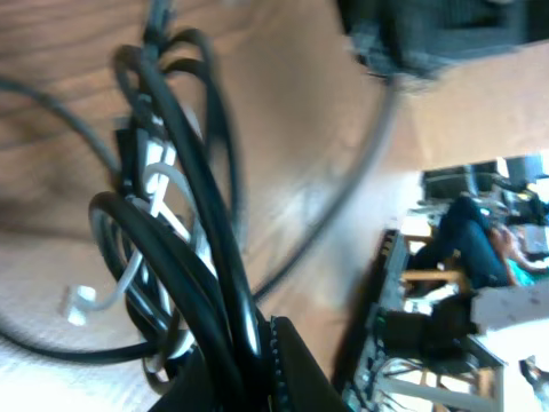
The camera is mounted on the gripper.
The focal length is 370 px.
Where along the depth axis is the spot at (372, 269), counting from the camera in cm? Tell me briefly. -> The camera is 60.4 centimeters from the spot at (372, 269).
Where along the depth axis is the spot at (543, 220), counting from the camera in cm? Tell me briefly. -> The camera is 225.6 centimeters from the spot at (543, 220).
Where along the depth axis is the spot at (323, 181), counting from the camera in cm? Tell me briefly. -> The camera is 49.7 centimeters from the spot at (323, 181).
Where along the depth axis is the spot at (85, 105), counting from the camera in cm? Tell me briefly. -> The camera is 23.6 centimeters from the spot at (85, 105).
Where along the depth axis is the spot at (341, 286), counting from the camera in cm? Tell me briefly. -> The camera is 51.0 centimeters from the spot at (341, 286).
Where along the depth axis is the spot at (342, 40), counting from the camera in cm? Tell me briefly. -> The camera is 60.5 centimeters from the spot at (342, 40).
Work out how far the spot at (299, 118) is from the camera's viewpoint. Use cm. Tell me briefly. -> About 46.3 centimeters from the camera.
